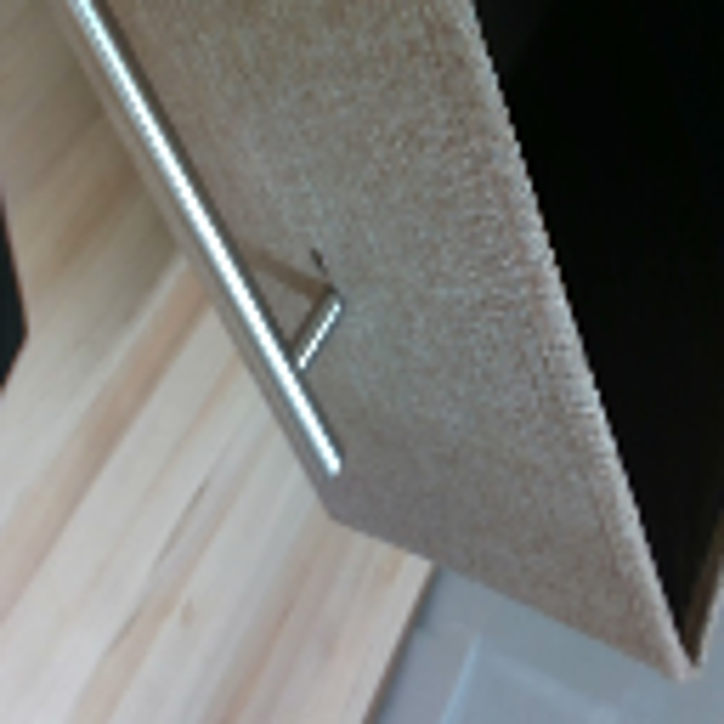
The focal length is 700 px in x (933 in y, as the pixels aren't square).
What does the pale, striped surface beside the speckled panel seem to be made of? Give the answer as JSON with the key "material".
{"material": "wood"}
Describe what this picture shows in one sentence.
A tilted close-up shows a brownish-grey speckled panel with a shiny bar handle, next to a pale wood-grained surface and a dark area.
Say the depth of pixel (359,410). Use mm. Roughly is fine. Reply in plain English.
Pixel (359,410) appears at a camera distance of 286mm.
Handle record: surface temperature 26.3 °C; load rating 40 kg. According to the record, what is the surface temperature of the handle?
26.3 °C
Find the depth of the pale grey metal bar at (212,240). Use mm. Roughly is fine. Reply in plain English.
From where the picture was taken, the pale grey metal bar at (212,240) is about 218mm away.
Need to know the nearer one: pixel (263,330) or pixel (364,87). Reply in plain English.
Looking at pixel (263,330) and pixel (364,87), what sits nearer the lens is pixel (364,87).
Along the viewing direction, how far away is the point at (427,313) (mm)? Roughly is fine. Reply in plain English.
The estimated depth of the point at (427,313) from the camera is 217mm.
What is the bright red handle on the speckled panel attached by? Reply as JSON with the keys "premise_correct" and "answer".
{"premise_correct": false, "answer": "The handle is silver, not bright red; a short silver post joins it to the panel."}
